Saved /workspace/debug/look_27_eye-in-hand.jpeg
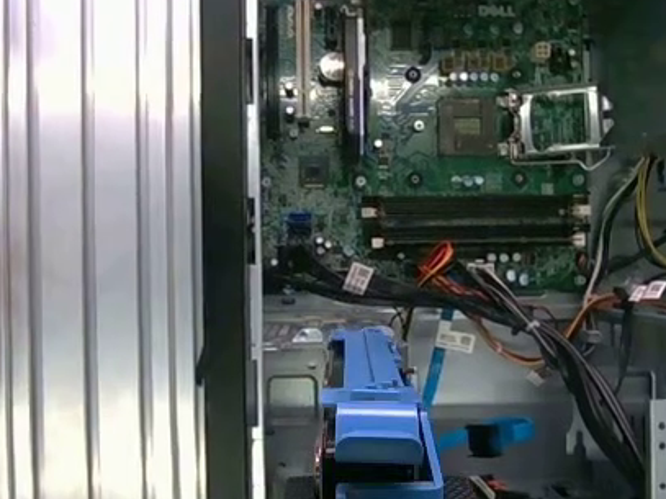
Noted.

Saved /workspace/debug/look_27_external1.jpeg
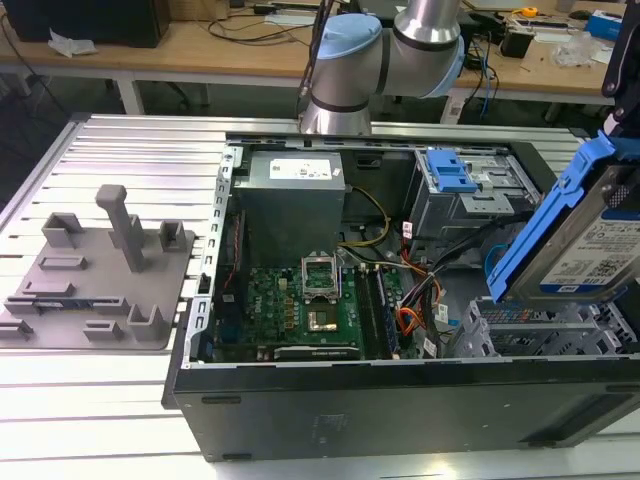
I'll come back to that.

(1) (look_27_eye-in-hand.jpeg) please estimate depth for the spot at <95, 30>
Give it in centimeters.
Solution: 47.5
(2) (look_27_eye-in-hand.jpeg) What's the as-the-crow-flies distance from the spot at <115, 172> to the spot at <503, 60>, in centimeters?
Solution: 29.0
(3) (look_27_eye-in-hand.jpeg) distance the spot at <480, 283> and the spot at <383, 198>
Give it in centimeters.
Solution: 9.1
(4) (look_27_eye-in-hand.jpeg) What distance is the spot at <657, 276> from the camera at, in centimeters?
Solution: 44.7
